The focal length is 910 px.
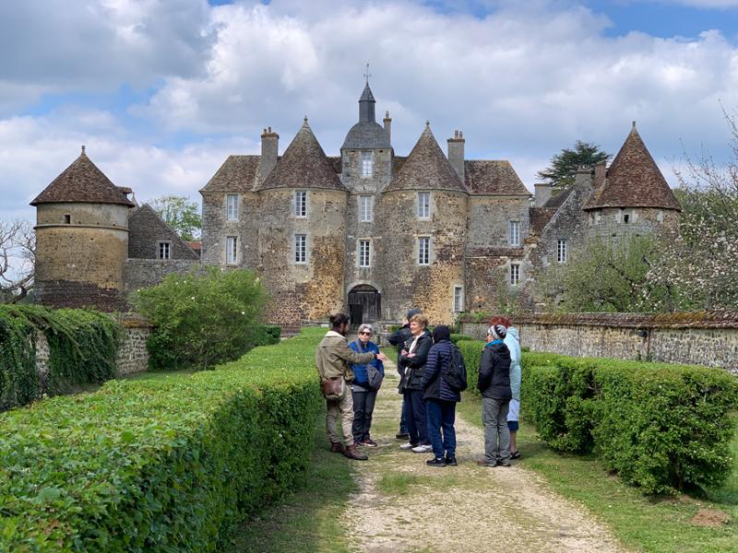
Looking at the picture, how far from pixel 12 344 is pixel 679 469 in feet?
45.5

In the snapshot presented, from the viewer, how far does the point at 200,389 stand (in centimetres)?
793

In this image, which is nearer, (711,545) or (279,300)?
(711,545)

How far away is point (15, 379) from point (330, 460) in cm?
953

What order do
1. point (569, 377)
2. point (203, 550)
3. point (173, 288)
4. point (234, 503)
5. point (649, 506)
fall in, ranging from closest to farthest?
point (203, 550) < point (234, 503) < point (649, 506) < point (569, 377) < point (173, 288)

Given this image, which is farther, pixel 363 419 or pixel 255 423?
pixel 363 419

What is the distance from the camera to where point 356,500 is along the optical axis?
30.5 ft

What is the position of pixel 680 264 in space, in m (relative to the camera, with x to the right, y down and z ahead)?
(8.55, -0.32, 25.08)

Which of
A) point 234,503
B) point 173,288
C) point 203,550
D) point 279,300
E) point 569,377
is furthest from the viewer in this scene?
point 279,300

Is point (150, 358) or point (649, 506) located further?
point (150, 358)

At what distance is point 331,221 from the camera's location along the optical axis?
4894 centimetres

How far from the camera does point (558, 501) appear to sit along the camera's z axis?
9.23 m

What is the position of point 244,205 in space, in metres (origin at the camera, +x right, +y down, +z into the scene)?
(-7.03, -4.02, 51.41)

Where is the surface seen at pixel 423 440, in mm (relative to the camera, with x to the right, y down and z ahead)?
(754, 2249, 12547)

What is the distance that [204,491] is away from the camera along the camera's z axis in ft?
17.8

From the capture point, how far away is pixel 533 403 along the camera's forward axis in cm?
1316

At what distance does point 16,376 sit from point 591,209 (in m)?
32.6

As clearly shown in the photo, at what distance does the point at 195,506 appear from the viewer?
5078mm

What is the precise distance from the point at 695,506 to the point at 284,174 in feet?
136

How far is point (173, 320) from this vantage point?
2988 centimetres

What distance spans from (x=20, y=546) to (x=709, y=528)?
6.42 m

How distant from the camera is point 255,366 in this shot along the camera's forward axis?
13594 millimetres

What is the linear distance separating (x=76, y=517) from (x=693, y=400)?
22.5 ft
